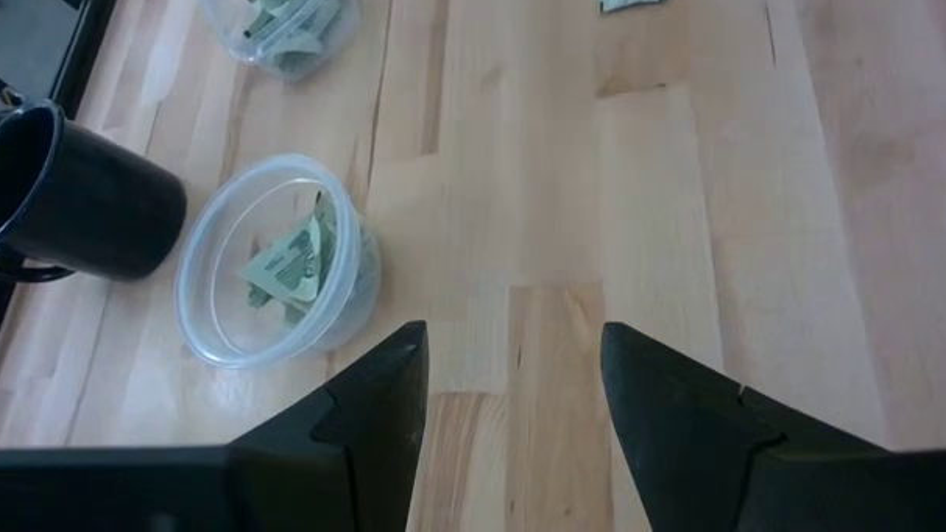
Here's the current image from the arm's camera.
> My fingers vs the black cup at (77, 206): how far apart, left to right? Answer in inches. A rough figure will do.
10 in left
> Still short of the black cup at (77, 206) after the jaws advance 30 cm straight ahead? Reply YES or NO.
NO
